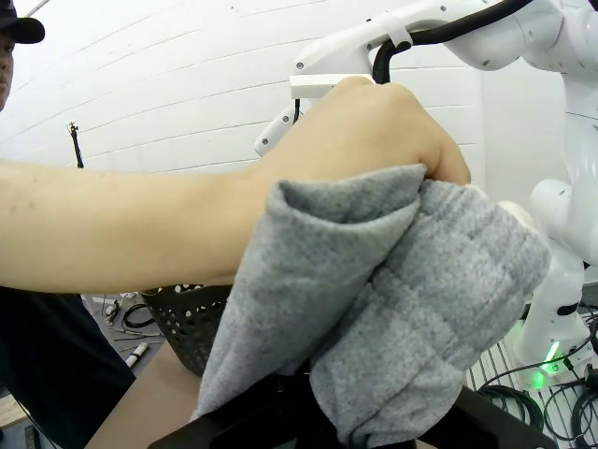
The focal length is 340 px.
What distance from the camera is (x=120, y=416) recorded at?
465 millimetres

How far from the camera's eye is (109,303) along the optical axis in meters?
2.52

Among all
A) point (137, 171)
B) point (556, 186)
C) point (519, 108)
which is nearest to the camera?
point (556, 186)

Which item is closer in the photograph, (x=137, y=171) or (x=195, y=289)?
(x=195, y=289)

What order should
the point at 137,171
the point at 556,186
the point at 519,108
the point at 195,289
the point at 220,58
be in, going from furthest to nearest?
the point at 137,171, the point at 220,58, the point at 519,108, the point at 556,186, the point at 195,289

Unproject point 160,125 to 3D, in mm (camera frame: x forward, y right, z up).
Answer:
(1889, -846, 629)

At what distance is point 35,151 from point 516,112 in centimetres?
346.4

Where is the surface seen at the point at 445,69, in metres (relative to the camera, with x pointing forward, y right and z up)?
(1.468, 0.743, 0.802)

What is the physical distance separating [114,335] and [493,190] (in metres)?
2.65

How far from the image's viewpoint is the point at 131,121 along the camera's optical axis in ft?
6.29

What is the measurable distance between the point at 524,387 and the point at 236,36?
1.93m

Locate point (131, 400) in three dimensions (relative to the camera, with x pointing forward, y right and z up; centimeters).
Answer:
(50.0, -30.0, -30.9)

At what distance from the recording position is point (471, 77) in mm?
1444

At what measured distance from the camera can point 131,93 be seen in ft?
6.08

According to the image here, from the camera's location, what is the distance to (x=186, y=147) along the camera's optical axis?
74.86 inches

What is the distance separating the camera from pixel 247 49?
64.77 inches

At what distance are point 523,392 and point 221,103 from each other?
185.4 cm

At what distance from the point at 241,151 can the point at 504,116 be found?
1447mm

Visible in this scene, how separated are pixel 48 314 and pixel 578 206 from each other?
89.3 cm

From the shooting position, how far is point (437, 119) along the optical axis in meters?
1.57

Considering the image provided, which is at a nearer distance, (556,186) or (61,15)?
(556,186)

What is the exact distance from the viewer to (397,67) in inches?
59.47

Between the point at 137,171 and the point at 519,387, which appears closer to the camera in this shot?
the point at 519,387
